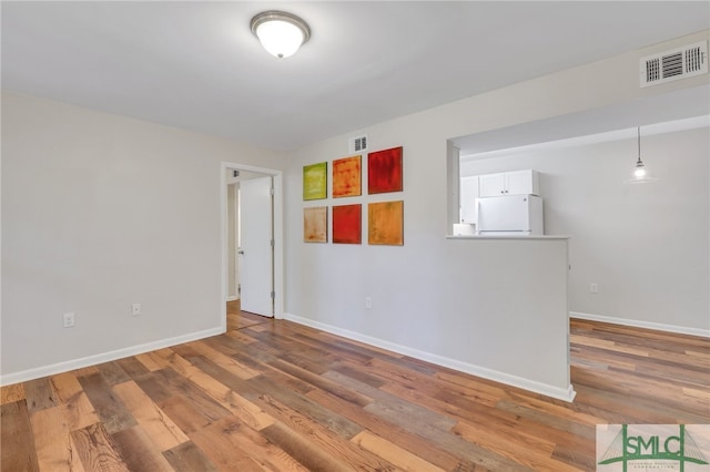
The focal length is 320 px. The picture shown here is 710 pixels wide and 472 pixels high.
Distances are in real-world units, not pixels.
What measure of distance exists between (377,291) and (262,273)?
2.00 meters

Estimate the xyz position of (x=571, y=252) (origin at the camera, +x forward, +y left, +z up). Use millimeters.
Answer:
(4594, -3089, -229)

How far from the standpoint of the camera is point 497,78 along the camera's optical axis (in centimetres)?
241

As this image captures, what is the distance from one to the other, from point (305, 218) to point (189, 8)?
277 centimetres

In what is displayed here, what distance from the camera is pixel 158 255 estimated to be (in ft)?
11.1

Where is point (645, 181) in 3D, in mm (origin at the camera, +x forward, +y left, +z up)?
(3996, -3594, 680)

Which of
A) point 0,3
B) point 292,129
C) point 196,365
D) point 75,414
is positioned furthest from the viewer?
point 292,129

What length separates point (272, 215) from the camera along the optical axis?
4.59m

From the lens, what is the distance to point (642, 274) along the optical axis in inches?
160

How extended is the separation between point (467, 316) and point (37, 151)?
393 cm

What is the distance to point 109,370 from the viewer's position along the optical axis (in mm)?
2828

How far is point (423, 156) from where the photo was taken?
3092 millimetres

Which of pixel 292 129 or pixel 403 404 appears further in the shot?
pixel 292 129

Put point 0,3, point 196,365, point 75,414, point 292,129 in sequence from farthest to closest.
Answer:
point 292,129 → point 196,365 → point 75,414 → point 0,3

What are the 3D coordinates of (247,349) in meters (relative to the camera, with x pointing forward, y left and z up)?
(3.33, 1.11, -1.17)

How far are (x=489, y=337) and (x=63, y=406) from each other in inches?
126

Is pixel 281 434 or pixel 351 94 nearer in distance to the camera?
pixel 281 434

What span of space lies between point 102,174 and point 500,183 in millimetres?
4862

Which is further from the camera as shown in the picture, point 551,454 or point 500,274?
point 500,274

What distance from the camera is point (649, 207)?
3.99 m

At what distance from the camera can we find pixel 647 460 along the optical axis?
1707mm

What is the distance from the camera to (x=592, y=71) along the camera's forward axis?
2.22 m

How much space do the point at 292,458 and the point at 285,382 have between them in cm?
89
